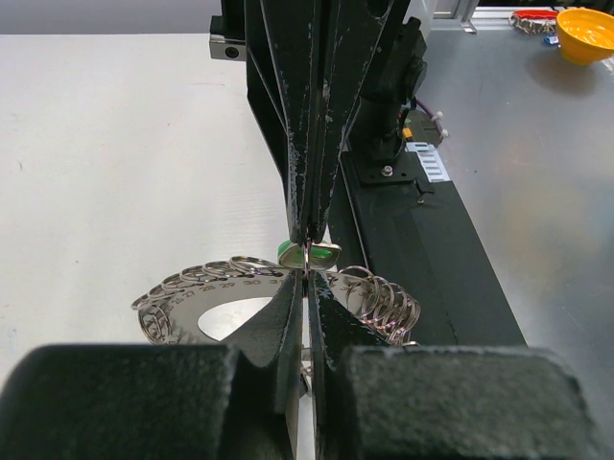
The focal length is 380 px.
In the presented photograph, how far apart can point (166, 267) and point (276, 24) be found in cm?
31.0

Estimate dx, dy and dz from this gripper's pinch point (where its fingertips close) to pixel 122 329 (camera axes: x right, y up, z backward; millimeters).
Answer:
(-167, -67, -188)

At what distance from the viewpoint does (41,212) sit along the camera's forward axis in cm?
39.9

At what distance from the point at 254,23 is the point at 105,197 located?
34.5 cm

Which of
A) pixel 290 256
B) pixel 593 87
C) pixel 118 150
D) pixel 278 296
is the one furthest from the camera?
pixel 593 87

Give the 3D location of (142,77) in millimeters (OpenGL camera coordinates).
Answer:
(-240, 229, -537)

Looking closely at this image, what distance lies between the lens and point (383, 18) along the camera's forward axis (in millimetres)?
116

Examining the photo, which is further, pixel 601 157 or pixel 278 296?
pixel 601 157

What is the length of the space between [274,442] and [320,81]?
0.10 meters

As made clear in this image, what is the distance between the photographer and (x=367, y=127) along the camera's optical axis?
1.533 feet

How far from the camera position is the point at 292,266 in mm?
164

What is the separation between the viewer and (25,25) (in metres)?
0.60

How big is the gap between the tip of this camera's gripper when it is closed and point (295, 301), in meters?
0.04

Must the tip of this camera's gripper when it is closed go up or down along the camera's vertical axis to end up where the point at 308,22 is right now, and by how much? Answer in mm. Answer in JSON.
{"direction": "up", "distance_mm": 82}

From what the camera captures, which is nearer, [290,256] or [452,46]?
[290,256]

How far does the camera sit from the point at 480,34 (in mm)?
679

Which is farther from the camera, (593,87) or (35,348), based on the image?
(593,87)

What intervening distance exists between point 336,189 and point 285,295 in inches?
14.15

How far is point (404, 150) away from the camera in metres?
0.49

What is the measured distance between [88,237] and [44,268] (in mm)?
49

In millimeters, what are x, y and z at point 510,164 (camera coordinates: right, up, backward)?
(269, 96, -498)

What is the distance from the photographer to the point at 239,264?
166mm

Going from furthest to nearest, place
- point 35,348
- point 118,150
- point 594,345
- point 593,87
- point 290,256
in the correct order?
point 593,87, point 118,150, point 594,345, point 35,348, point 290,256

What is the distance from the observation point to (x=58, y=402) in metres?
0.03

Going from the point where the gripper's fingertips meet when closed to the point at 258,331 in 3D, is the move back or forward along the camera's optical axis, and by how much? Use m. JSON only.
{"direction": "back", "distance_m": 0.062}

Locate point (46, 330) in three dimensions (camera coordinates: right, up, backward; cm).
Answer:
(-23.4, -8.4, -33.1)

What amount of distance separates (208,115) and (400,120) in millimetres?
254
